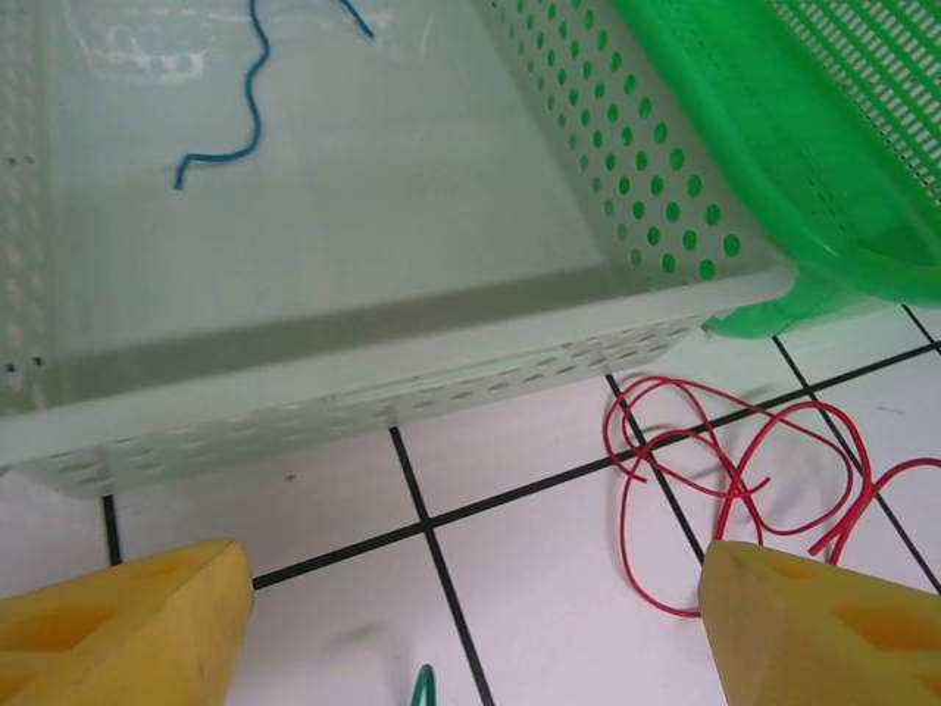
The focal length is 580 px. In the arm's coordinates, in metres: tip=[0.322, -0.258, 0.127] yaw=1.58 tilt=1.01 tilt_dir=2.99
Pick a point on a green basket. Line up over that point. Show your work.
Green basket: at (812, 99)
Spot straight below the gripper: (388, 634)
Offset right in the picture ≈ 0.264 m
Offset up in the picture ≈ 0.336 m
Picture right, in the arm's axes = (cos(yaw), sin(yaw)) = (cos(1.58), sin(1.58)) = (-0.009, 1.000)
Picture up, in the arm's axes = (-sin(yaw), cos(yaw)) = (-1.000, -0.009)
Move = offset right · picture right + offset up · picture up = 0.264 · (-0.009, 1.000) + 0.336 · (-1.000, -0.009) = (-0.338, 0.261) m
New position = tip + move = (0.322, -0.258) + (-0.338, 0.261) = (-0.016, 0.003) m
Distance to move = √((-0.338)² + 0.261²) = 0.427 m
Lined up before moving (within 0.02 m)? 0.427 ≥ 0.02, so no
